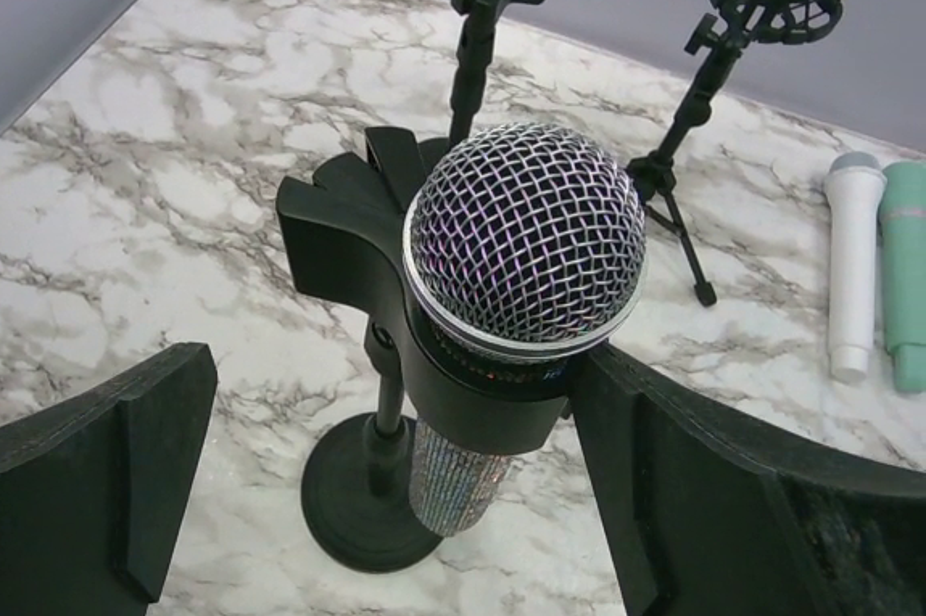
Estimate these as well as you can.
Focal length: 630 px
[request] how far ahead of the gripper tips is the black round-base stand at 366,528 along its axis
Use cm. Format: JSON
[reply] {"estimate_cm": 6.4}
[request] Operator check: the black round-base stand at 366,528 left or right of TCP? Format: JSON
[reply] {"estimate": "left"}
